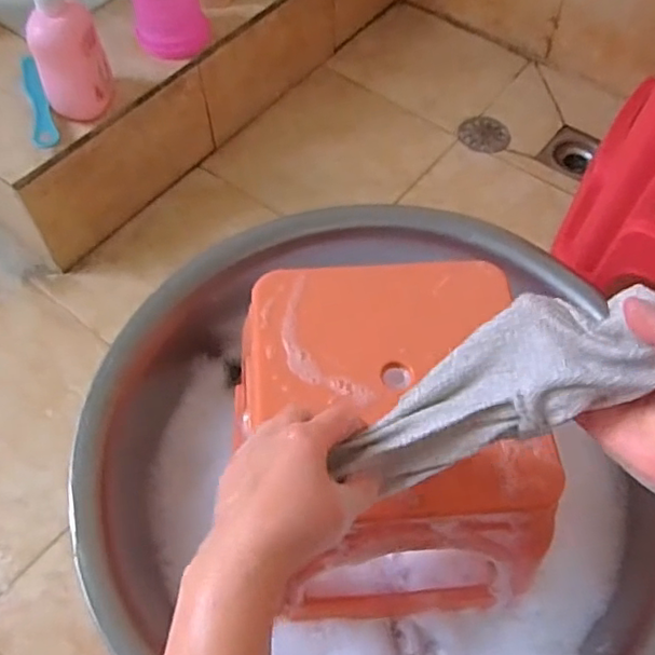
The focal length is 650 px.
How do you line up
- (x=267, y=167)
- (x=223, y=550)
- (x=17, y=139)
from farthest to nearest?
(x=267, y=167)
(x=17, y=139)
(x=223, y=550)

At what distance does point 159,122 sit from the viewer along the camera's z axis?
2.924 feet

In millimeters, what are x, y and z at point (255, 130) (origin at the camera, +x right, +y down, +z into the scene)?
(-117, -320, 1054)

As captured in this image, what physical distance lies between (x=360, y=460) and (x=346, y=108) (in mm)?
804

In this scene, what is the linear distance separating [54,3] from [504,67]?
72.8 cm

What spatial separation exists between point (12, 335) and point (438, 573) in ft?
1.944

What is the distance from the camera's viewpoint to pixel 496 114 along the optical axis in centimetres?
106.3

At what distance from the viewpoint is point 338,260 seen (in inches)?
28.98

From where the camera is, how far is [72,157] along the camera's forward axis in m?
0.799

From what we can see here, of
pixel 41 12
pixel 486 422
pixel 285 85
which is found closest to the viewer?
pixel 486 422

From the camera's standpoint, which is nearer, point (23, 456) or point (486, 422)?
point (486, 422)

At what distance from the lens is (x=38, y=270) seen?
884mm

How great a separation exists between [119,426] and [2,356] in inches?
11.49

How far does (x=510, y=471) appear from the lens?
1.493 feet

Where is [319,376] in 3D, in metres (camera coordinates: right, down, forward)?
(-0.006, 0.037, 0.495)

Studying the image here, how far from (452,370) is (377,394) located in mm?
117

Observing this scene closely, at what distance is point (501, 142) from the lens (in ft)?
3.399

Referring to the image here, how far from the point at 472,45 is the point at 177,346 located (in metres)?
0.783

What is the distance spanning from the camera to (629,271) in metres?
0.792

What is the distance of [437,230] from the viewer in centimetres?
74.0

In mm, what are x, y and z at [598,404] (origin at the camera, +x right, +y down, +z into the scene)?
(150, 42, 356)

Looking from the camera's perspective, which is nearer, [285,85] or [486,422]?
[486,422]

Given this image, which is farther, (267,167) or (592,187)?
(267,167)
